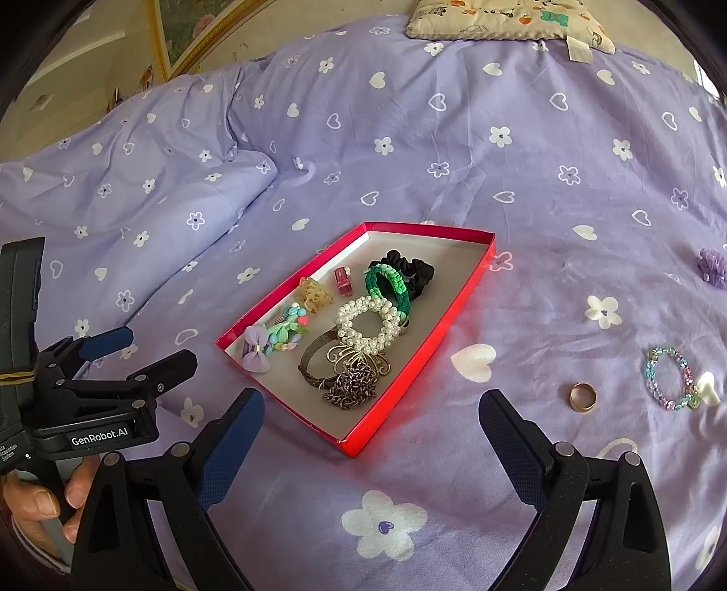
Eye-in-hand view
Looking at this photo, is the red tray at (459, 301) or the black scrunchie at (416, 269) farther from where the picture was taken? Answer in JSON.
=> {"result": "black scrunchie"}
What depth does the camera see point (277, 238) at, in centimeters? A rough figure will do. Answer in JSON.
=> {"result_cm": 51}
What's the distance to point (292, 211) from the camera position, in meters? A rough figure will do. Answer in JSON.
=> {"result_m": 0.57}
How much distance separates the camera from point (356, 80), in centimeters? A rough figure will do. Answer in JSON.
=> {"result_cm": 44}
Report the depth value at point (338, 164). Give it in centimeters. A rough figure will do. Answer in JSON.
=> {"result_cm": 59}
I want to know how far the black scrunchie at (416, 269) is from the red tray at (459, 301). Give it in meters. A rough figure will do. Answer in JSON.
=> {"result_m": 0.07}
